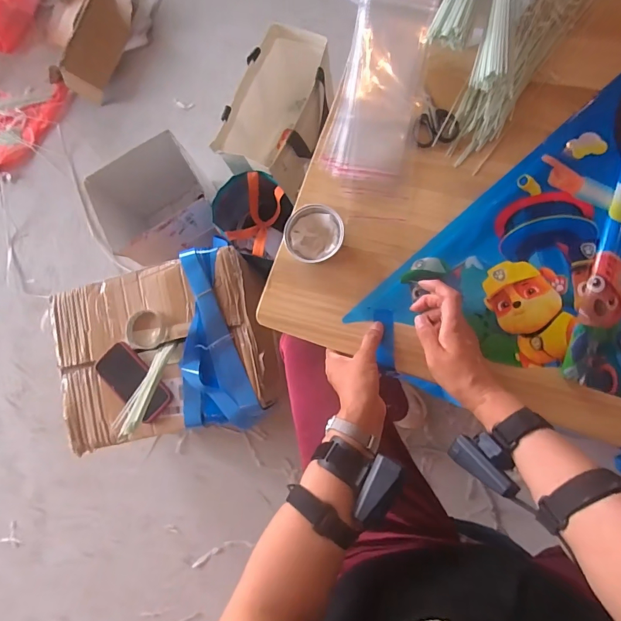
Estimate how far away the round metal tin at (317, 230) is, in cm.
55.5
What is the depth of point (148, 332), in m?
0.799
